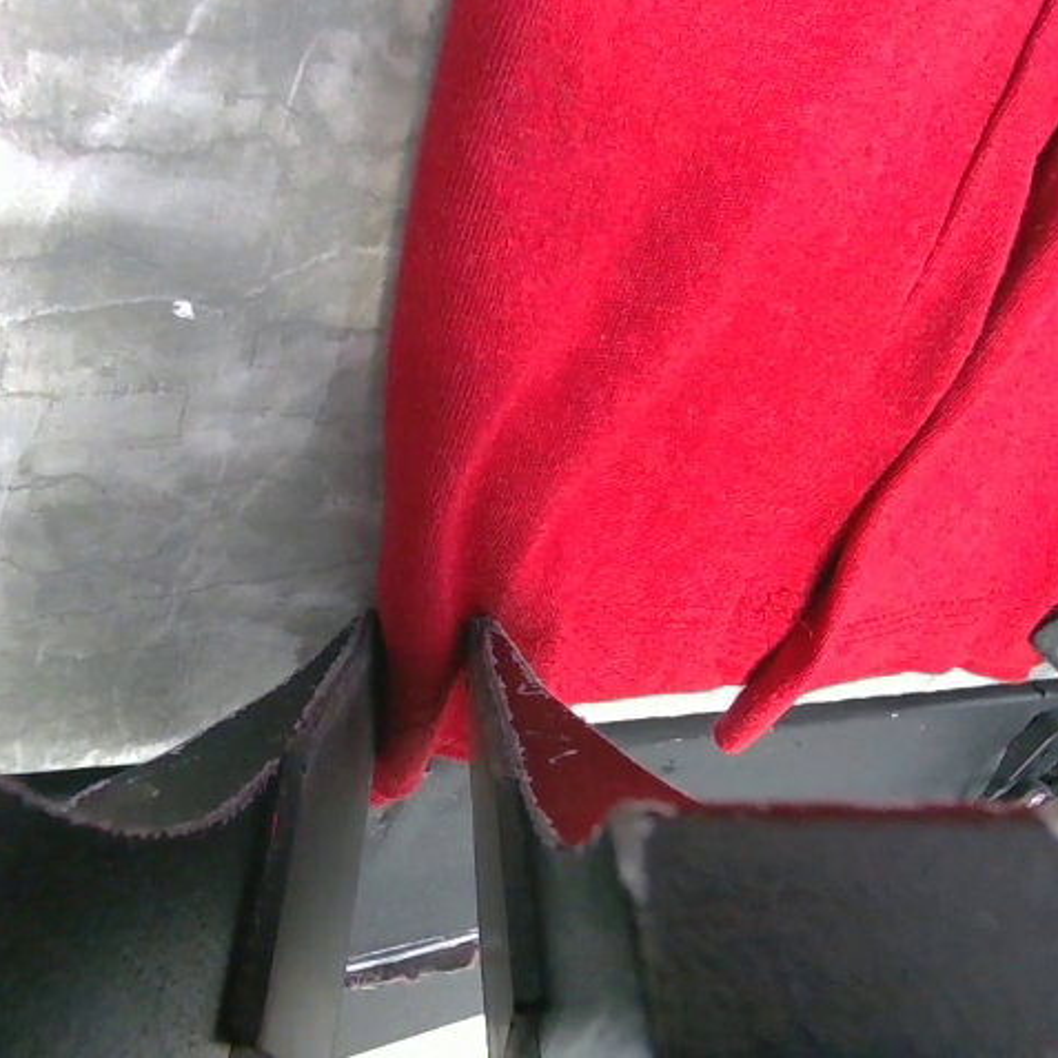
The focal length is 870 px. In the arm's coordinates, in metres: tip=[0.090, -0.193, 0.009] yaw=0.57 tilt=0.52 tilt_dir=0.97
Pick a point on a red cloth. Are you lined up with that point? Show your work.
Red cloth: at (779, 358)
Going straight down, the gripper lands at: (419, 634)
Gap right in the image ≈ 0.069 m
Gap up in the image ≈ 0.037 m
Image right, in the arm's axes = (cos(yaw), sin(yaw)) = (cos(0.57), sin(0.57)) = (0.842, 0.540)
Image up, in the arm's axes = (-sin(yaw), cos(yaw)) = (-0.540, 0.842)
Move = gap right × image right + gap up × image up = 0.069 × (0.842, 0.540) + 0.037 × (-0.540, 0.842) = (0.038, 0.068) m
Goal = tip + move = (0.090, -0.193) + (0.038, 0.068) = (0.128, -0.125) m
Distance to move = √(0.038² + 0.068²) = 0.078 m
Lined up (within 0.02 m)? 0.078 ≥ 0.02, so no
